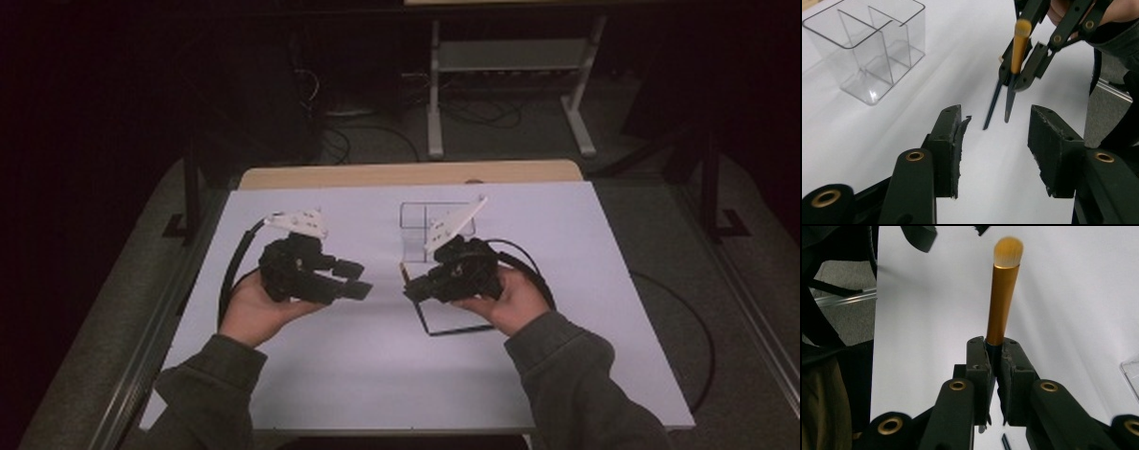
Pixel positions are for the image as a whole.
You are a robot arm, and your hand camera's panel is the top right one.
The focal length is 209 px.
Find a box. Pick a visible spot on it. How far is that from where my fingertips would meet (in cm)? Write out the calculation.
Where the fingertips would meet: pixel (995, 123), depth ≈ 11.4 cm
Box: pixel (866, 47), depth ≈ 21.4 cm
Forward = object depth − fingertip depth = 21.4 − 11.4 = 10.0 cm
Right of the fingertips ≈ -12.5 cm
Down from the fingertips ≈ -7.2 cm
Total distance = √(forward² + right² + down²) = √(10.0² + (-12.5)² + (-7.2)²) = 17.6 cm
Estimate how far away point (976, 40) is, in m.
0.39
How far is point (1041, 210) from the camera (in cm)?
25.5
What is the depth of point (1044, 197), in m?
0.26
